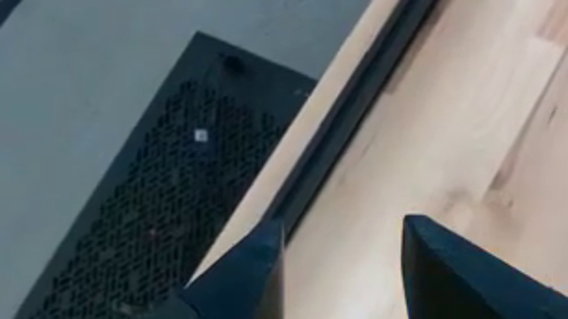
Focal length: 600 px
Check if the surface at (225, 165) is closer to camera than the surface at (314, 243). Nope.
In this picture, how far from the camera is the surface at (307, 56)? 1.45 m.
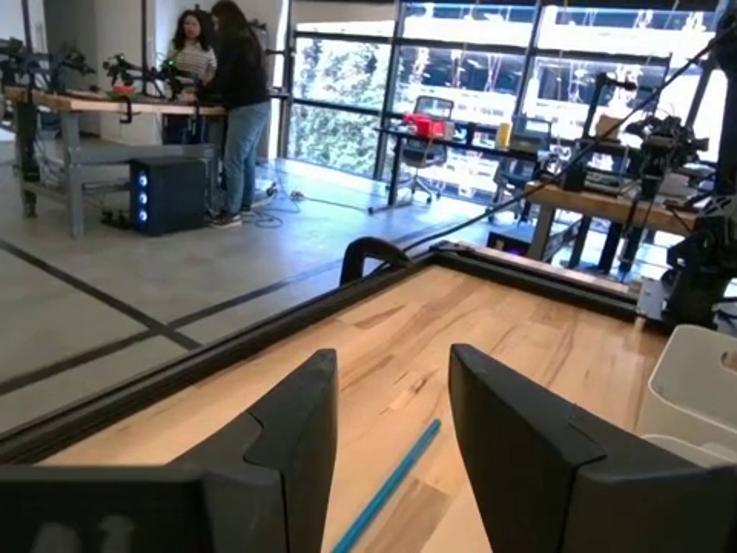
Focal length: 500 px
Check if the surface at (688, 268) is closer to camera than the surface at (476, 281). Yep.
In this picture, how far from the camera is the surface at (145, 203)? 3.42 m.
